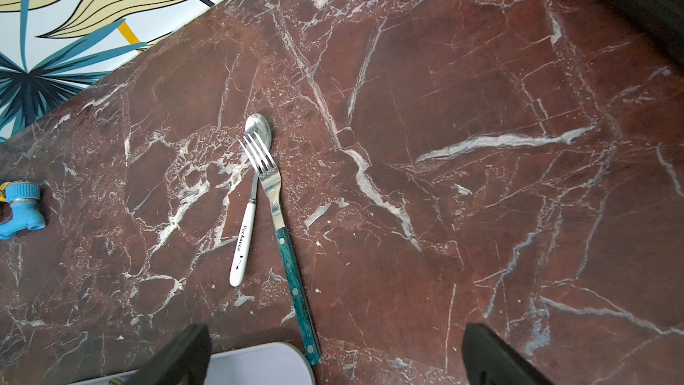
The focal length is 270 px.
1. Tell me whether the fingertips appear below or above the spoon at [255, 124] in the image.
below
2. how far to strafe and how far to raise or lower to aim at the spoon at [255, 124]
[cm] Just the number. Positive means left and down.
(9.1, -0.7)
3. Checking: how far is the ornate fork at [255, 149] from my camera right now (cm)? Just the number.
29.8
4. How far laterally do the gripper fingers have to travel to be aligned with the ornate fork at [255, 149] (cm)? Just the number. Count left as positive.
8.8
